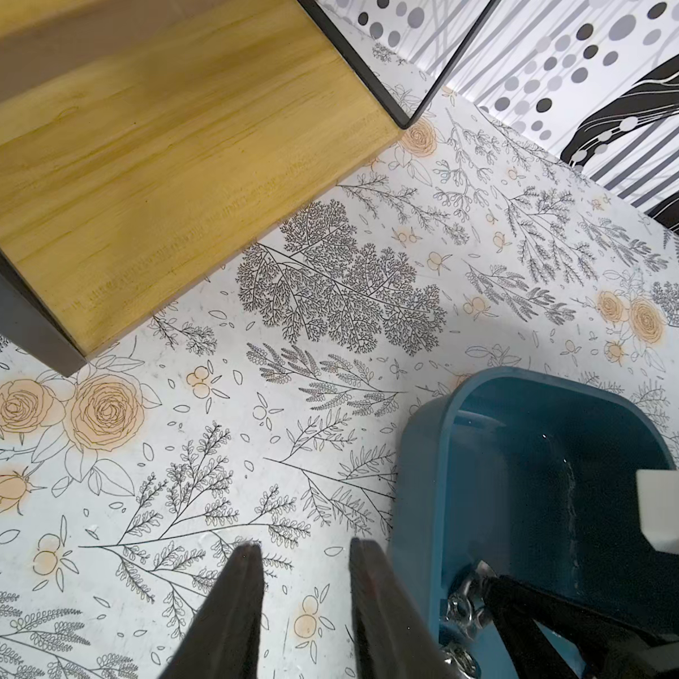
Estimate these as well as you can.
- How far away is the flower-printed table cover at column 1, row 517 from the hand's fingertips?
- Roughly 17.1 cm.
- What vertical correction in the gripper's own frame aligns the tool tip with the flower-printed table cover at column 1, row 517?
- Down: 6.7 cm.
